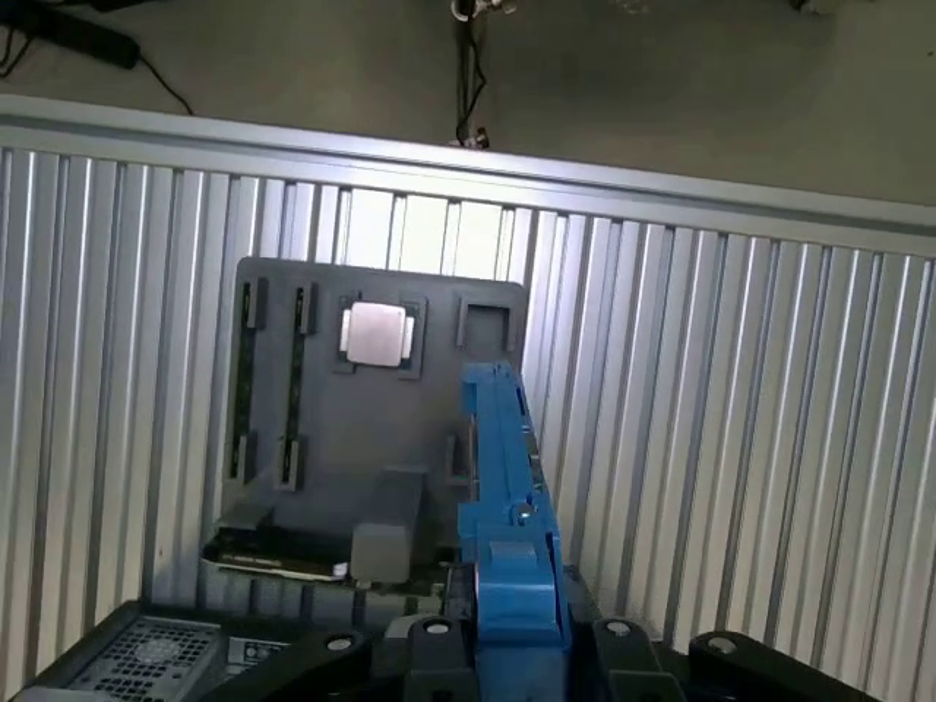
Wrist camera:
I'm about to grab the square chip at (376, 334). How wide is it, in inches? About 1.9 inches
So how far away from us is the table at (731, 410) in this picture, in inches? About 16.9 inches
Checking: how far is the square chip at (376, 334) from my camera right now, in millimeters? About 394 millimeters
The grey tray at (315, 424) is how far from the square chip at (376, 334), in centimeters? About 8.0 centimeters
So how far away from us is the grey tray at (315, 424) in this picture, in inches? About 16.1 inches
